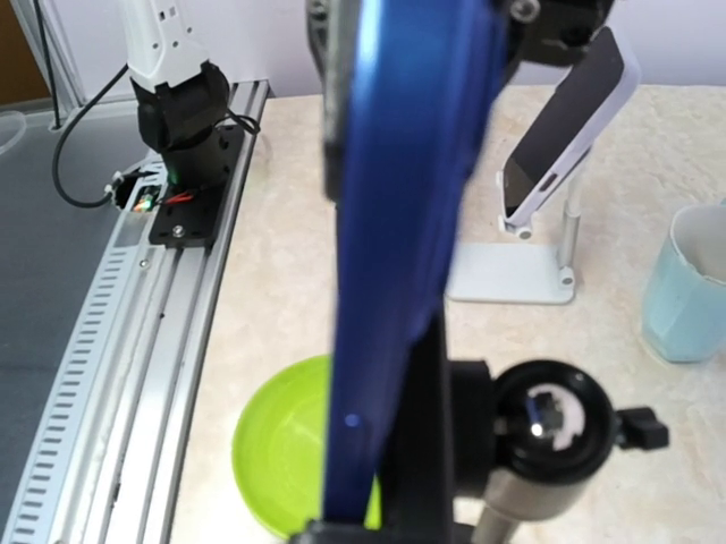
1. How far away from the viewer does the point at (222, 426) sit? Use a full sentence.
The camera is separated from the point at (222, 426) by 43.0 cm.
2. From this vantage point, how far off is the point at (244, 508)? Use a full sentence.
In this image, the depth of the point at (244, 508) is roughly 38.5 cm.
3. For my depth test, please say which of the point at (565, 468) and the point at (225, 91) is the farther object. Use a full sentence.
Comparing the point at (225, 91) and the point at (565, 468), the more distant object is the point at (225, 91).
